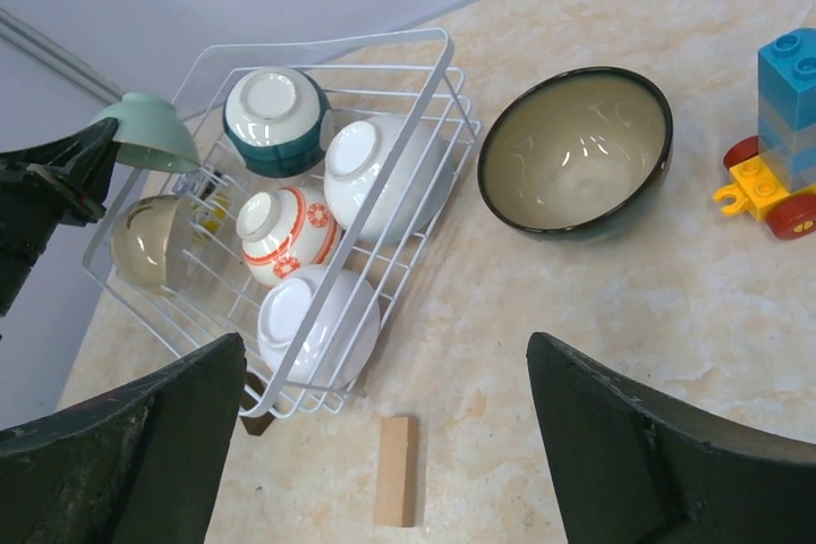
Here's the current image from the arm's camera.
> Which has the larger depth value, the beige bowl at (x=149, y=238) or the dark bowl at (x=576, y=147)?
The beige bowl.
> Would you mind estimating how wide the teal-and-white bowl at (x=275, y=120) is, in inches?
Roughly 3.8 inches.
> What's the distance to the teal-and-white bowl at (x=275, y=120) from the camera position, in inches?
Roughly 18.3 inches.
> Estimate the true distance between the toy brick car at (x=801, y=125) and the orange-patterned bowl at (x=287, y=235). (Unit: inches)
Roughly 14.2 inches.
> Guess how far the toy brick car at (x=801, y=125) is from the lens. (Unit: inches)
Roughly 8.7 inches.
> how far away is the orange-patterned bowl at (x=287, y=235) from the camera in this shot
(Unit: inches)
Roughly 17.3 inches.
